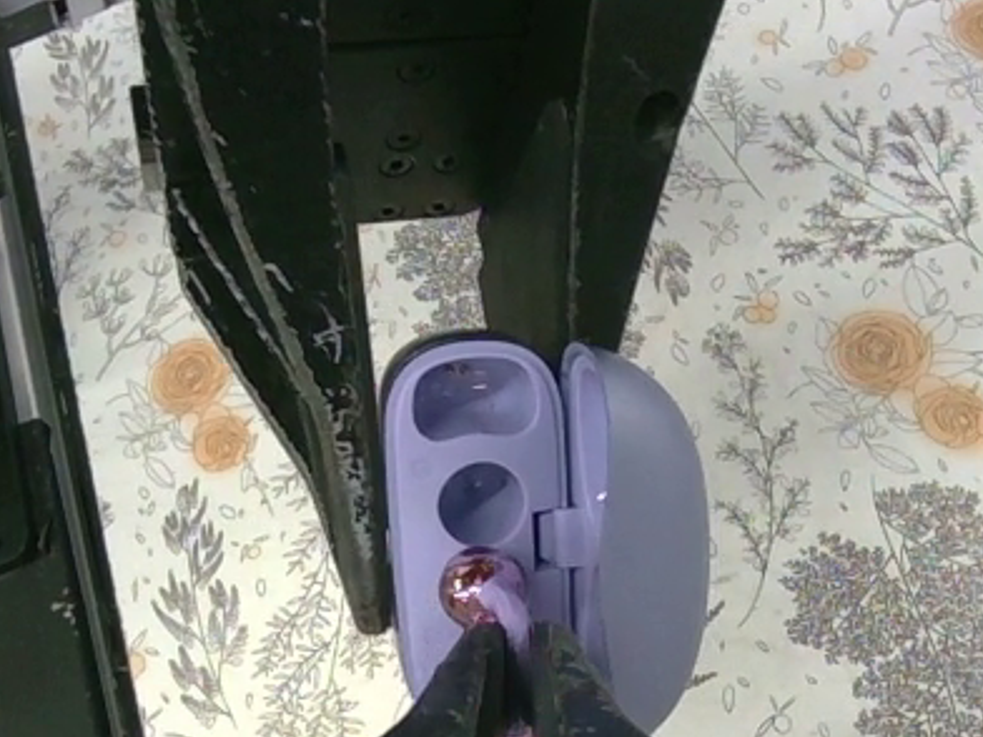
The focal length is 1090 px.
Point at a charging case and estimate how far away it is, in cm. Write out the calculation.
Location: (540, 459)
Edge pixels: (392, 533), (705, 533)
Size in pixels = 705 − 392 = 313 px
Actual size ≈ 4.6 cm
Depth = focal length × actual size / size in pixels = 1090 × 4.6 / 313 = 16.0 cm
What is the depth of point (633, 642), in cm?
15.5
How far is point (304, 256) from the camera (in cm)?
14.9
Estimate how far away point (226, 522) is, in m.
0.47
